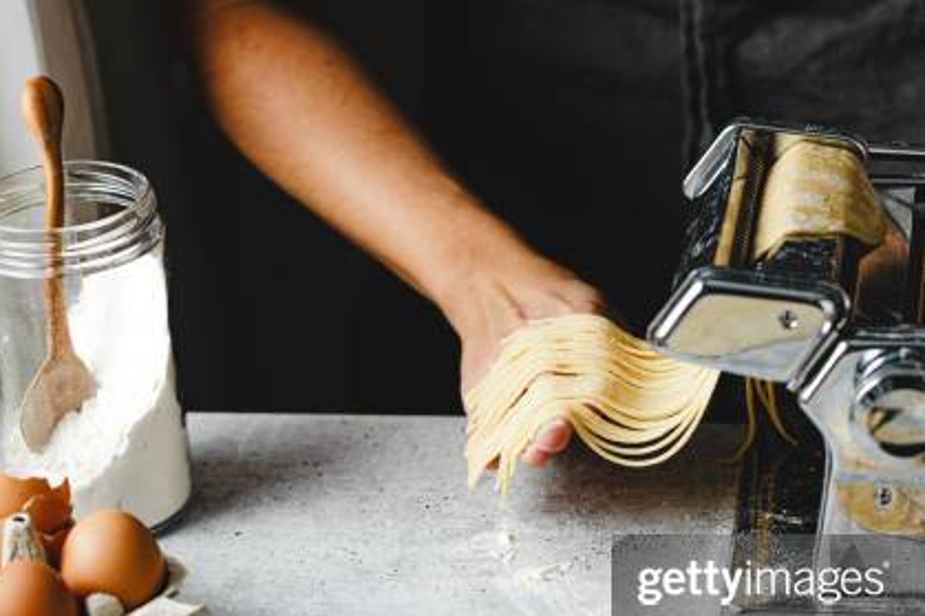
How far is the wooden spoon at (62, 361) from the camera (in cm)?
122.5
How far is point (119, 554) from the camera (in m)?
1.07
